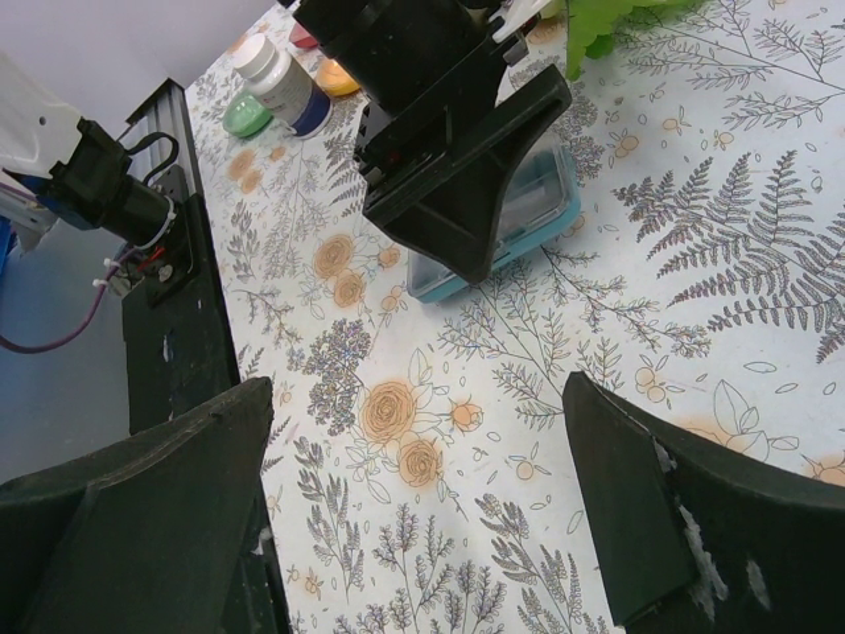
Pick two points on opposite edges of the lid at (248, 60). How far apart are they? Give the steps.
True size ≈ 3.8 cm
Edge pixels: (237, 72), (269, 40)
Size in the image = √((269 − 237)² + (72 − 40)²) = 45 px
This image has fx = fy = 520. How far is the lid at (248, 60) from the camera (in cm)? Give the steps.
Distance from the camera = focal length × true size ÷ size in the image = 520 × 3.8 ÷ 45 = 43.9 cm
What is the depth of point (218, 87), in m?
0.661
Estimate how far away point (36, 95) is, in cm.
40.4
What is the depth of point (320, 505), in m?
0.325
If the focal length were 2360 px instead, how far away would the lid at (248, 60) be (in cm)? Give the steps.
Distance from the camera = focal length × true size ÷ size in the image = 2360 × 3.8 ÷ 45 = 199.3 cm
